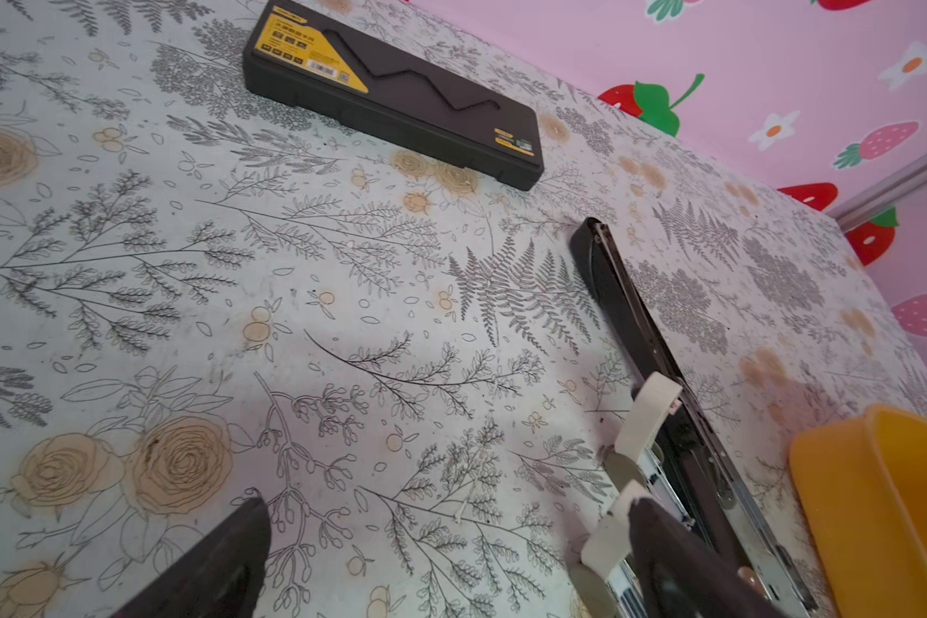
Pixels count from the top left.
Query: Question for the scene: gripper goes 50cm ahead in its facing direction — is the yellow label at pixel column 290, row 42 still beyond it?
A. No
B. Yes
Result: A
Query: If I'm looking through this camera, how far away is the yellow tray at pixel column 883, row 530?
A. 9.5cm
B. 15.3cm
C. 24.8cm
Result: C
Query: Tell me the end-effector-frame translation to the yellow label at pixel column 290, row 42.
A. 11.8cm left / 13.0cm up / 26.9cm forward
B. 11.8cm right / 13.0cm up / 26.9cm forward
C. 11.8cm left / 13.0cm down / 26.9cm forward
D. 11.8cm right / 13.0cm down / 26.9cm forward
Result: A
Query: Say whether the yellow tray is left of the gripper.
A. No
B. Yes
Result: A
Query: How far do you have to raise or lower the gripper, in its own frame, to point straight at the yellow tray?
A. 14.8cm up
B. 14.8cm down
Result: B
